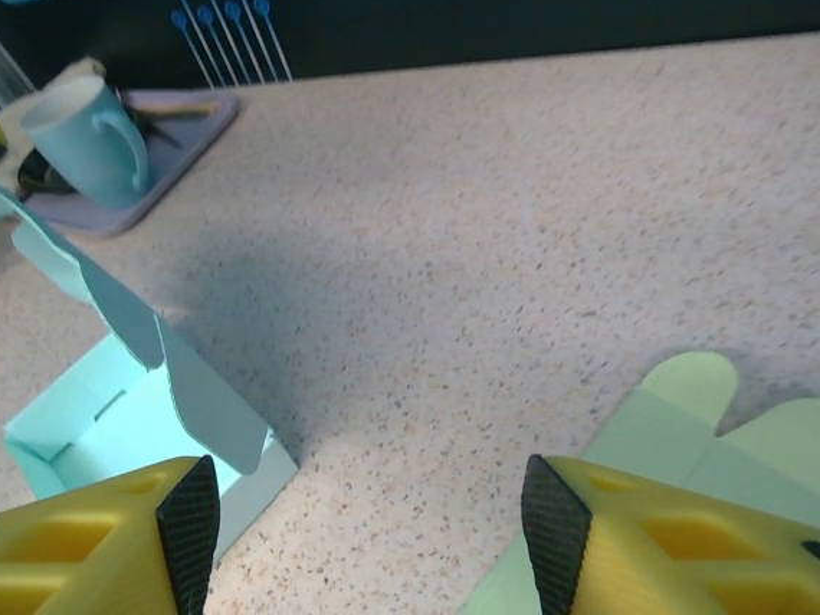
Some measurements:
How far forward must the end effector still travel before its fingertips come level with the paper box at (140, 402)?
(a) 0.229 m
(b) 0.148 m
a
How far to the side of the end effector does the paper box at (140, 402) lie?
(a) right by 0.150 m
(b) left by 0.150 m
b
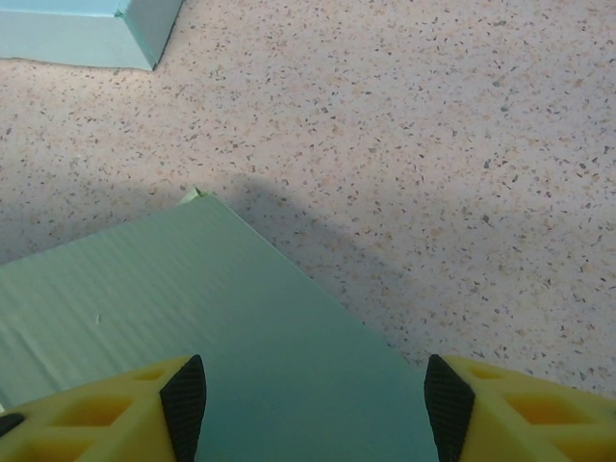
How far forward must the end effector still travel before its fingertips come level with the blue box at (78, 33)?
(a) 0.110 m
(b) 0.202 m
b
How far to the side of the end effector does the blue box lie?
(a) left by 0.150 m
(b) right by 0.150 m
a
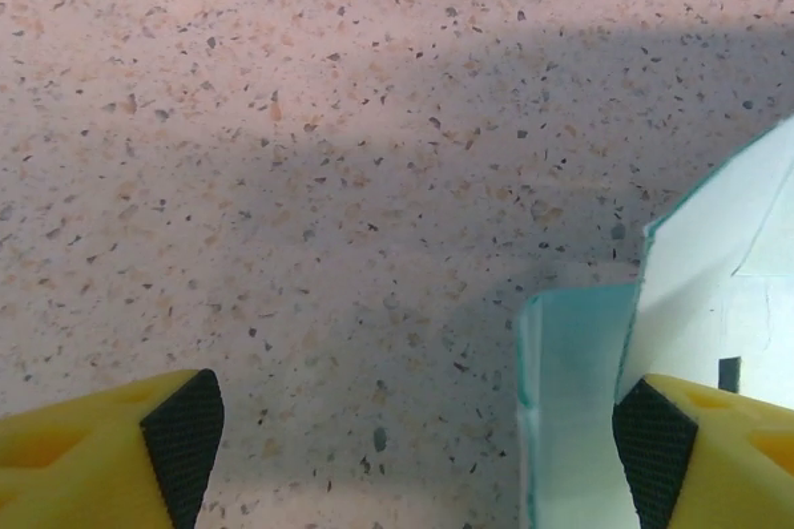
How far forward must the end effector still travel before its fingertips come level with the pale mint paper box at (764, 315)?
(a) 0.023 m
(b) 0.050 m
b
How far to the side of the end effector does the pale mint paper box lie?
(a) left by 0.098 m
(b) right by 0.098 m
b
